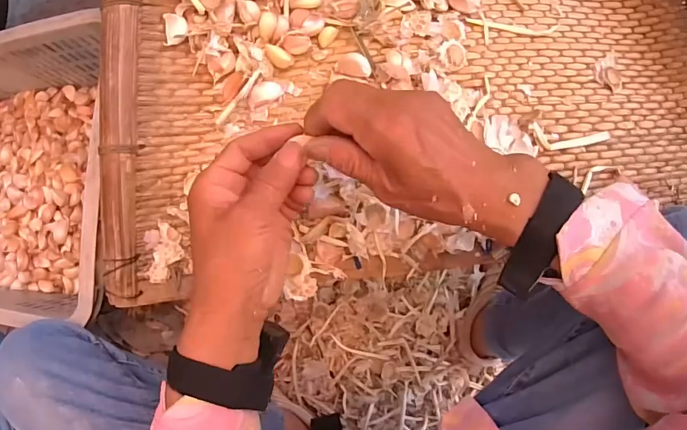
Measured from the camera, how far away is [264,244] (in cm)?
25.7

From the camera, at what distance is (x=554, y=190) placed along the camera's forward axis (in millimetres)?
248

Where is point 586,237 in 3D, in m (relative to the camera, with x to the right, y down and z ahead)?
(0.139, 0.008, 0.233)

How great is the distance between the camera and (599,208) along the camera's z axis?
0.792 feet

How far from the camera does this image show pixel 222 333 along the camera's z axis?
246 millimetres

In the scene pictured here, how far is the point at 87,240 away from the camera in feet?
1.305

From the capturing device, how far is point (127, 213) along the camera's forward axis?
35.1cm

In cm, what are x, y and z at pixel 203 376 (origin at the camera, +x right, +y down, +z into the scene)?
(-8.1, 9.4, 24.5)

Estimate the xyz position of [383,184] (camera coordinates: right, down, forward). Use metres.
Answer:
(0.023, -0.017, 0.258)

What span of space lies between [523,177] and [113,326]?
0.683 metres

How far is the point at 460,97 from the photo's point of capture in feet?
1.270

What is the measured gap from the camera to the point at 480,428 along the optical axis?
334 millimetres

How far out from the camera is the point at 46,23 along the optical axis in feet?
1.393

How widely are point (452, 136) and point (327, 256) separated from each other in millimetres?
178
